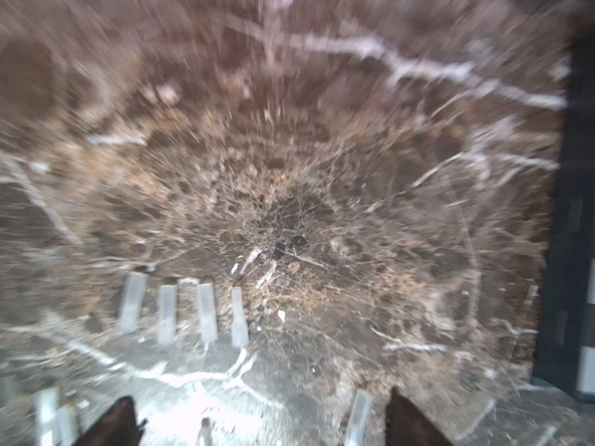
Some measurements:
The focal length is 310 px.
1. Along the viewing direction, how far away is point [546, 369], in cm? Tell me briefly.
Seen from the camera, point [546, 369] lies at a depth of 25.6 cm.
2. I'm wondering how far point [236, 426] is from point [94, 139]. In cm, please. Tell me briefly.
Taking depth into account, point [94, 139] and point [236, 426] are 23.4 cm apart.
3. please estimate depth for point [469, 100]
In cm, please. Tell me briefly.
Relative to the camera, point [469, 100] sits at a depth of 25.4 cm.
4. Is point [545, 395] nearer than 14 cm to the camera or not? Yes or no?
No
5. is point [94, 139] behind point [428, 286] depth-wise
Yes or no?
No
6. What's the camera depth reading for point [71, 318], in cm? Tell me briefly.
From where the picture was taken, point [71, 318] is about 22.1 cm away.
